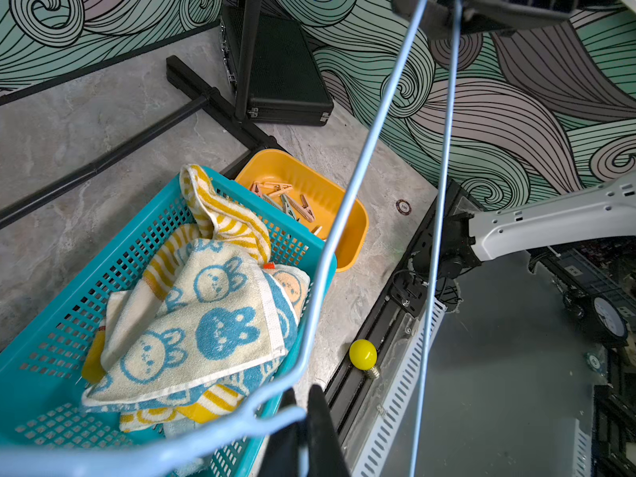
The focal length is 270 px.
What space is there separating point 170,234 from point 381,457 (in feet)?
1.47

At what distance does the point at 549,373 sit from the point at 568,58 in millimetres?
583

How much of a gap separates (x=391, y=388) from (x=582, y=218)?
1.159 feet

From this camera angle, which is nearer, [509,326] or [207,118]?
[207,118]

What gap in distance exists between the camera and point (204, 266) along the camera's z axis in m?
0.30

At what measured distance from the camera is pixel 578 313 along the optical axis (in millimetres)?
680

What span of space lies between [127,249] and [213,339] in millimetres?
166

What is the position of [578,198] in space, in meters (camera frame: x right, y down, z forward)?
(0.350, -0.051, 0.384)

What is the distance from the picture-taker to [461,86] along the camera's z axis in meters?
0.63

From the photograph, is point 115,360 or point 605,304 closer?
point 115,360

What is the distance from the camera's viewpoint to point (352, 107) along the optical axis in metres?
0.80

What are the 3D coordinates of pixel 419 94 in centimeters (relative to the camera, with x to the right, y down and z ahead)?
(25.0, -33.4, 68.8)

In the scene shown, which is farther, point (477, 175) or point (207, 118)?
point (477, 175)

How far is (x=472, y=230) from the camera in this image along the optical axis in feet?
1.51

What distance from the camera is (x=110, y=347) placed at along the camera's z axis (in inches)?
11.37

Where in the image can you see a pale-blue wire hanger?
(313, 309)

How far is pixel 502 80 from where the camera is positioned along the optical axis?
590 mm

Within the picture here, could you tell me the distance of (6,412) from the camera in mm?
234
